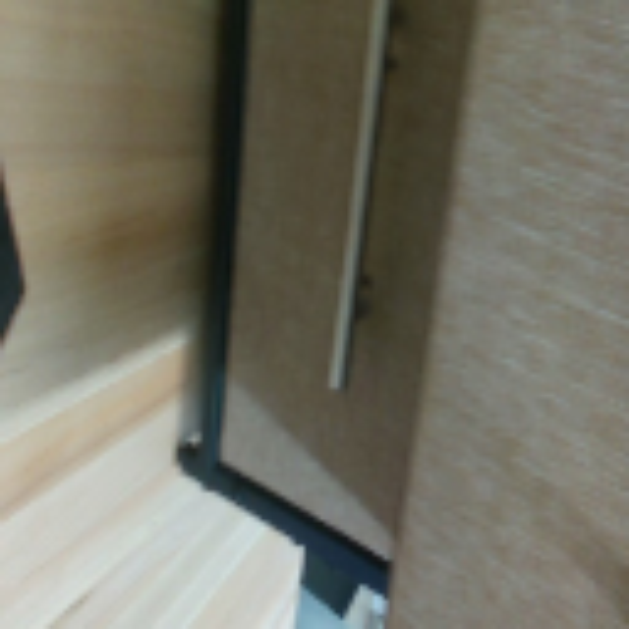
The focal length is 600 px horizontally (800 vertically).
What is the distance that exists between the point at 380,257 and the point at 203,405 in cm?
17.1

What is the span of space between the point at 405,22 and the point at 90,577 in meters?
0.351

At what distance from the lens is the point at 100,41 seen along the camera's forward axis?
351 millimetres

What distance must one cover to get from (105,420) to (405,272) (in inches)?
8.47

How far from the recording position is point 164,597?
0.515m

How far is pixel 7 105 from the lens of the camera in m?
0.303

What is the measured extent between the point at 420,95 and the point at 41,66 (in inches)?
8.82

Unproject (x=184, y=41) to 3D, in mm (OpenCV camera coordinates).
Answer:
(-90, -139, 419)

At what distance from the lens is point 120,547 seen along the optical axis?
0.449 metres

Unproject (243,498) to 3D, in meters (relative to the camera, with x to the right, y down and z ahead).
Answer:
(-0.057, 0.110, 0.480)

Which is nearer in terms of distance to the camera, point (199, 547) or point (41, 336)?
point (41, 336)

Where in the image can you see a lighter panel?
[543, 297]

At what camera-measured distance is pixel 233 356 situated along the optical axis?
0.475 meters

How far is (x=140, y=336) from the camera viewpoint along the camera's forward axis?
16.81 inches

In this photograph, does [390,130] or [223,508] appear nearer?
[390,130]

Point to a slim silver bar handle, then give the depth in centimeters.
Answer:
(361, 199), 39.8 centimeters

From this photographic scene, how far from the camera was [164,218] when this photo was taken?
0.430 metres

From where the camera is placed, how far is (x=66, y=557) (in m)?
0.397
